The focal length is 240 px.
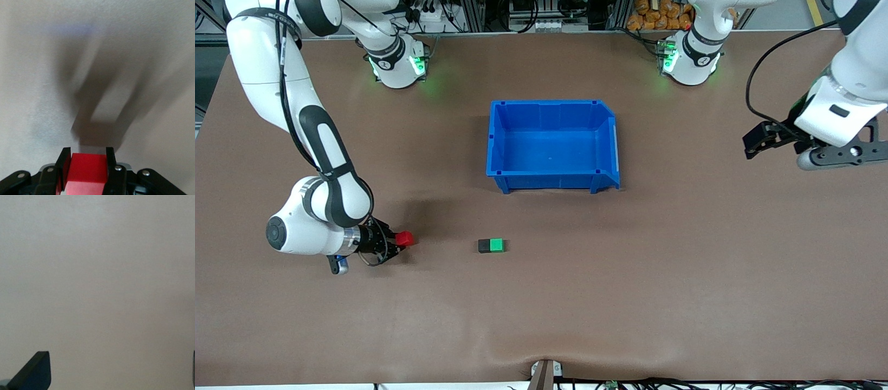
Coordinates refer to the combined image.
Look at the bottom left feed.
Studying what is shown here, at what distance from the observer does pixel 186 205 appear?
0.519 m

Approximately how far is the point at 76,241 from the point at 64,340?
261 mm

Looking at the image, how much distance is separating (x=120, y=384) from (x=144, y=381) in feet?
0.210

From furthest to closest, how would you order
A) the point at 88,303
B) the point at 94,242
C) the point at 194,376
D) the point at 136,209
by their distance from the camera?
the point at 88,303, the point at 94,242, the point at 136,209, the point at 194,376

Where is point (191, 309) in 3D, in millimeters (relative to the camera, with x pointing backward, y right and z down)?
(-571, 229, 42)

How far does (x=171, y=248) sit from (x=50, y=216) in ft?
0.991

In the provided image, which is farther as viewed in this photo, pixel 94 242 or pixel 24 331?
pixel 24 331

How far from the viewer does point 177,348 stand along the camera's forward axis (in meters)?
0.602

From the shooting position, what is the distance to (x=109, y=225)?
0.572 m

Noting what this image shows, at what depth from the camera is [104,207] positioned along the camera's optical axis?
56.5 centimetres

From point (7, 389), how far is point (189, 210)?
1.725 ft

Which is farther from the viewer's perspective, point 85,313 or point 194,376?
point 85,313

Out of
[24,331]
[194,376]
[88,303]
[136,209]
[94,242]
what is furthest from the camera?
[24,331]

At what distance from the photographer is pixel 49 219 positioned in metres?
0.603

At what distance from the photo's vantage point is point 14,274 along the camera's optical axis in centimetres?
65.8

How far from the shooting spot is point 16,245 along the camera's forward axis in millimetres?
638

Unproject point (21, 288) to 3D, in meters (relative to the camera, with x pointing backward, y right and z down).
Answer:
(-0.662, -0.193, -0.013)

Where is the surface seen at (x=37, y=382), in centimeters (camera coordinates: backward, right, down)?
(-14.3, -3.2, 4.9)

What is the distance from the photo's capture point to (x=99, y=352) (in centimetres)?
65.3

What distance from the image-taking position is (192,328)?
1.905 ft

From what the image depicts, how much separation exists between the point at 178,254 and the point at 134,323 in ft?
0.671

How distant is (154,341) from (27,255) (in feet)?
1.266

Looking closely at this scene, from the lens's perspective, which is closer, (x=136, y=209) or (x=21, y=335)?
(x=136, y=209)
